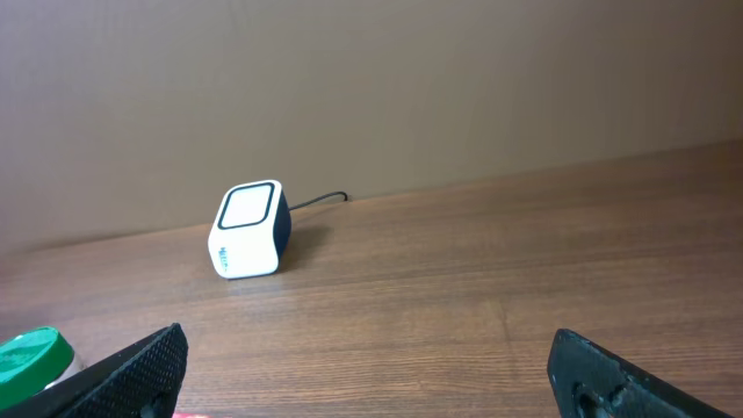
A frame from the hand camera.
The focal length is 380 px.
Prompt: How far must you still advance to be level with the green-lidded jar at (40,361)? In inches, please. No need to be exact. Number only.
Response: 5

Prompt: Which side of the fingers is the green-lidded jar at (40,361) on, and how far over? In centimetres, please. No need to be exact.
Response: 25 left

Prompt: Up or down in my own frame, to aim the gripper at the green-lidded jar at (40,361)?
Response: down

